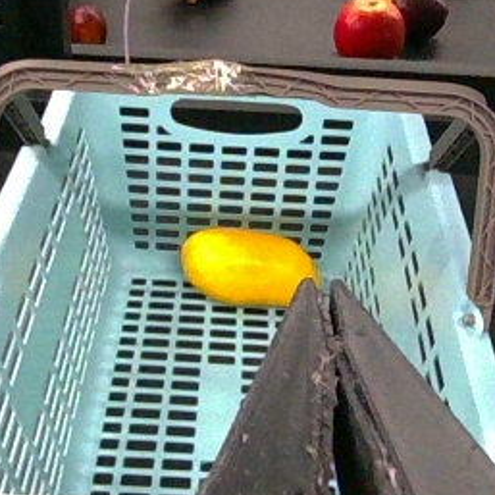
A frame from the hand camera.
(1) Who is nearer to the camera, the smooth oval yellow-orange mango @ (239, 266) or the handle @ (212, 78)?
Solution: handle
(2) Any idea how wide the smooth oval yellow-orange mango @ (239, 266) is? Use mm.
Solution: 65
(3) Along its longest axis, how long is the smooth oval yellow-orange mango @ (239, 266)? Use mm.
Solution: 115
(4) Find the depth of the basket @ (89, 382). Use mm.
Solution: 605
